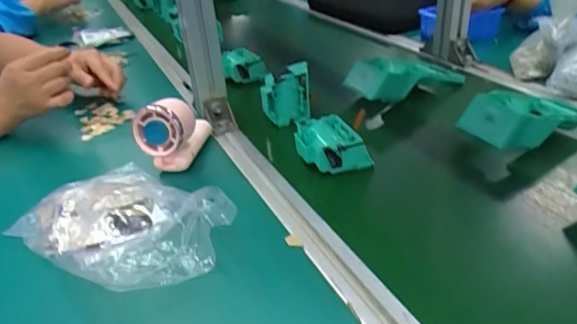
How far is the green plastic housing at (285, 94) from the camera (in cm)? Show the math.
Edges: (287, 66), (286, 126)
Actual size ~ 8.5 cm
Size in pixels = sqrt((287 - 286)**2 + (126 - 66)**2) = 60 px
Focal length ~ 460 px
Depth = focal length * actual size / size in pixels = 460 * 8.5 / 60 = 65.2 cm
